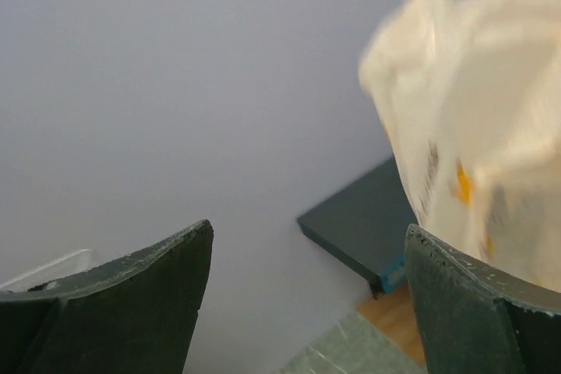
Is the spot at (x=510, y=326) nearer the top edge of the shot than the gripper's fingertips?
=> No.
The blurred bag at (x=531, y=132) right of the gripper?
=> Yes
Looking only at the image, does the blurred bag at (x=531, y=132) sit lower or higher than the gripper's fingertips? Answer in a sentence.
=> The blurred bag at (x=531, y=132) is higher in the image.
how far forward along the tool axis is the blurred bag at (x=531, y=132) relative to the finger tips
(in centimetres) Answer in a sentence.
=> Measured along the approach axis, the fingertips are short of the blurred bag at (x=531, y=132) by 9.9 cm.
